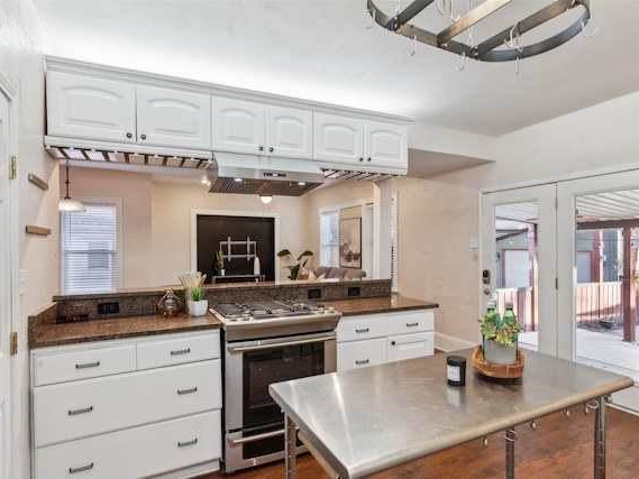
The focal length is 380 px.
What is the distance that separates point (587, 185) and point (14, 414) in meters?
4.14

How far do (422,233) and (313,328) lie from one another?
310cm

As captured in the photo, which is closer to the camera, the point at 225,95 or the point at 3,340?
the point at 3,340

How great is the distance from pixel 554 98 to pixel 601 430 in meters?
2.56

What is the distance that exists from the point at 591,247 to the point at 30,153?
4.08 meters

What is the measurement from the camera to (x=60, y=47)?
93.4 inches

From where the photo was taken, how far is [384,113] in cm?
311

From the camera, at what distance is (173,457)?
2192 millimetres

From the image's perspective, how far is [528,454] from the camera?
2.40m

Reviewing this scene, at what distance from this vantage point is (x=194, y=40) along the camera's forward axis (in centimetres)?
229

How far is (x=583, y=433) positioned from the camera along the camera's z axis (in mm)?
2633

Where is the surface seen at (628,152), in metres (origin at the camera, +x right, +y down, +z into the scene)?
(2.48, -0.70, 2.94)

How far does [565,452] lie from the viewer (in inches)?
94.6

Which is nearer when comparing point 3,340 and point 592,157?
point 3,340

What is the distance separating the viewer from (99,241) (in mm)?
5188

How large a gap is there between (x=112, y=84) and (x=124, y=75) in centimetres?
9

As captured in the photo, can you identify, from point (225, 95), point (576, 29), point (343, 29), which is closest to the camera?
point (576, 29)

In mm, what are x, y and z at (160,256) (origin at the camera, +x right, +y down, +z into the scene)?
(-2645, 280, 6412)

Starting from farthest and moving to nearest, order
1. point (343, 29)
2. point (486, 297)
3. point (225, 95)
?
point (486, 297), point (225, 95), point (343, 29)

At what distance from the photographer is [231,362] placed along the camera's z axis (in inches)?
89.8

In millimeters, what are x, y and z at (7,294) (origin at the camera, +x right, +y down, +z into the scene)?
(-1277, 226, 1605)

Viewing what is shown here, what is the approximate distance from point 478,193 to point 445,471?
2998 mm

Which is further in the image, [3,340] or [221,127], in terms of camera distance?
[221,127]
